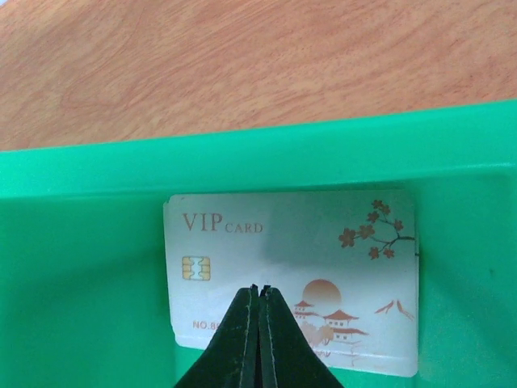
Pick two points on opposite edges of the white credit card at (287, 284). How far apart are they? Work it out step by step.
Real size ≈ 8.7 cm
Edges: (168, 286), (418, 283)
Size in pixels = √((418 − 168)² + (286 − 283)²) = 250 px
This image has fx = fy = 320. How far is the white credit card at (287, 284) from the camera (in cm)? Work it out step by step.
Depth = focal length × real size ÷ size in pixels = 320 × 8.7 ÷ 250 = 11.1 cm
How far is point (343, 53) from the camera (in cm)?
12.5
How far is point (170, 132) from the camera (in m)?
0.145
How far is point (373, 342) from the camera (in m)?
0.103
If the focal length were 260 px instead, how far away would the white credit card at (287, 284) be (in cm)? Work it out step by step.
Depth = focal length × real size ÷ size in pixels = 260 × 8.7 ÷ 250 = 9.0 cm
